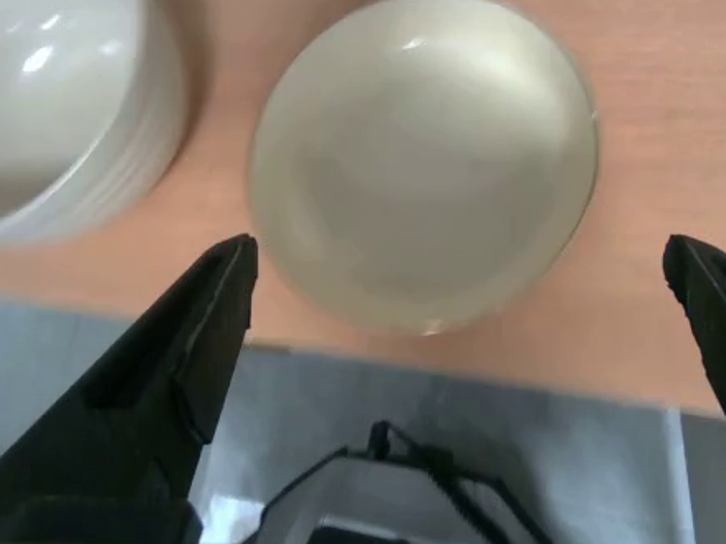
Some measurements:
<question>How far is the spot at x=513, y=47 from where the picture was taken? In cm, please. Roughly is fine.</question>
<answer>23 cm</answer>
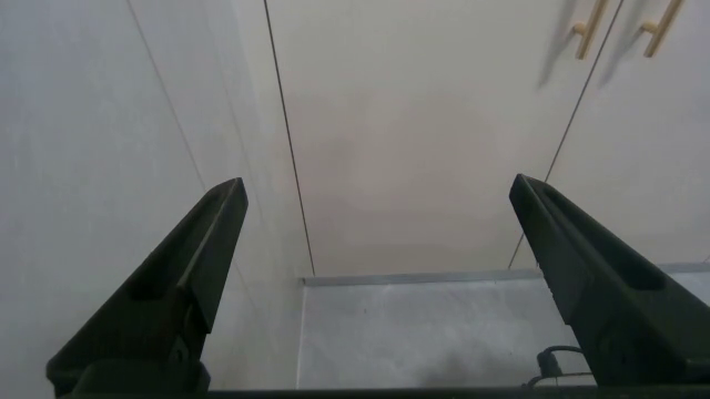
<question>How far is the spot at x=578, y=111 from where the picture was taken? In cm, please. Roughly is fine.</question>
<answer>48 cm</answer>
